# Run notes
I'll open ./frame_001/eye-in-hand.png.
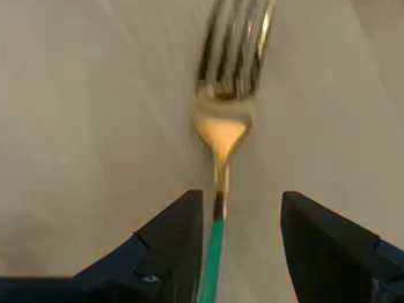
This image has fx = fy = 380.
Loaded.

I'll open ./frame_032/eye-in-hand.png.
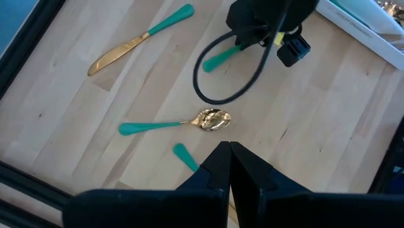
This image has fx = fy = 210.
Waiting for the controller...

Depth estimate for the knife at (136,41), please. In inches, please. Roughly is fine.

15 in.

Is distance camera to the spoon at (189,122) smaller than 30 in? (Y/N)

Y.

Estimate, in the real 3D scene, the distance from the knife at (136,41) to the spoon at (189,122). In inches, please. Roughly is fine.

7 in.

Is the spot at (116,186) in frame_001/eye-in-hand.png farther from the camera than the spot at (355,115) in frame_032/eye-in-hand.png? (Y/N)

N.

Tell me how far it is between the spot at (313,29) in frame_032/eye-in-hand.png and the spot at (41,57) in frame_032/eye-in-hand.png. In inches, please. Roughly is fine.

21 in.

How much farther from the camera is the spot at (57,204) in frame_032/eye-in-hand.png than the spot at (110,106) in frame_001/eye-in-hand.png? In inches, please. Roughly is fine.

8 in.

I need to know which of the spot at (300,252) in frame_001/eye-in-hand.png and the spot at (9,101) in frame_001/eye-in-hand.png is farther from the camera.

The spot at (9,101) in frame_001/eye-in-hand.png.

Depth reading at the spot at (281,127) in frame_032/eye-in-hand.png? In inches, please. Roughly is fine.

16 in.

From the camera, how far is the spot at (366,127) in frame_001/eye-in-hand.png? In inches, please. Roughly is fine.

6 in.

